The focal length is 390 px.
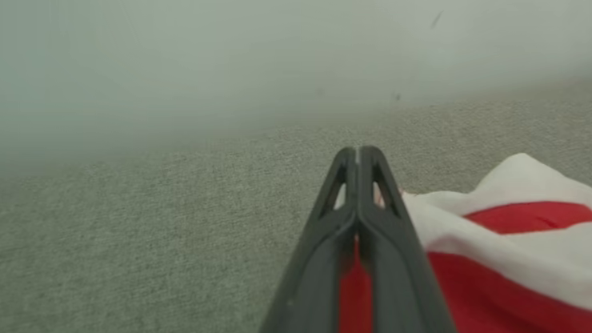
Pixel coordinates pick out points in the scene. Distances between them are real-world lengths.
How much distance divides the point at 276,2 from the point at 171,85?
0.356 ft

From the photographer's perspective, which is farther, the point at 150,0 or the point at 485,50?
the point at 485,50

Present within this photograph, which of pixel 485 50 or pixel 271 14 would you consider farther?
pixel 485 50

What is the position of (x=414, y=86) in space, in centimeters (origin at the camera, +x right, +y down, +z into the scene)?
(12.4, -8.4, 39.3)

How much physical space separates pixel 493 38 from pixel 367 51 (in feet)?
0.48

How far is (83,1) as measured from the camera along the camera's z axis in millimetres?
277

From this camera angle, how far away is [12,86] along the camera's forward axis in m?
0.30

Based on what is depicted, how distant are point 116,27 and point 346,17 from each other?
0.18 m

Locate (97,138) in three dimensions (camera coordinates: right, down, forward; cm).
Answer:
(-16.2, -2.4, 33.9)

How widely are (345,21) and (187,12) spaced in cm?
12.9

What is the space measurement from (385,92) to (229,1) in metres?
0.18

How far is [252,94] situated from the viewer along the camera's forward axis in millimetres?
352

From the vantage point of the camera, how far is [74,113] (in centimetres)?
32.2

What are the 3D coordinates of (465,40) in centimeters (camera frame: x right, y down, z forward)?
(17.4, -13.1, 37.4)

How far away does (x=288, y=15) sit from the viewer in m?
0.32

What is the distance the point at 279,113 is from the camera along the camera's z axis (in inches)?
14.60

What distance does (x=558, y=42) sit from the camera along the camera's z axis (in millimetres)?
401

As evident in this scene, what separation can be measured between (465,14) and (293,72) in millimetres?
181

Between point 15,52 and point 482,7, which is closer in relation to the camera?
point 15,52

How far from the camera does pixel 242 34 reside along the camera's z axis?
318 millimetres

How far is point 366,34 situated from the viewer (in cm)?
34.5
